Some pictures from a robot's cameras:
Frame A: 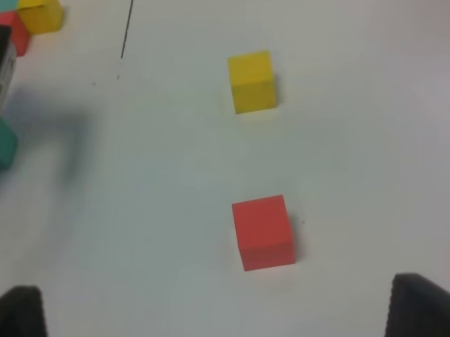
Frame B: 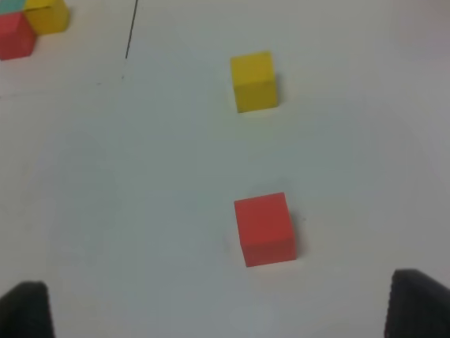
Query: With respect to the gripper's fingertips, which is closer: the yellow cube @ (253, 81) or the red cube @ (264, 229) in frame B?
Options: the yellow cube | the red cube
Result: the red cube
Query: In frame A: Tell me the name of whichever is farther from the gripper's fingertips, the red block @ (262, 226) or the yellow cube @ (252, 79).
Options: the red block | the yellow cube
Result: the yellow cube
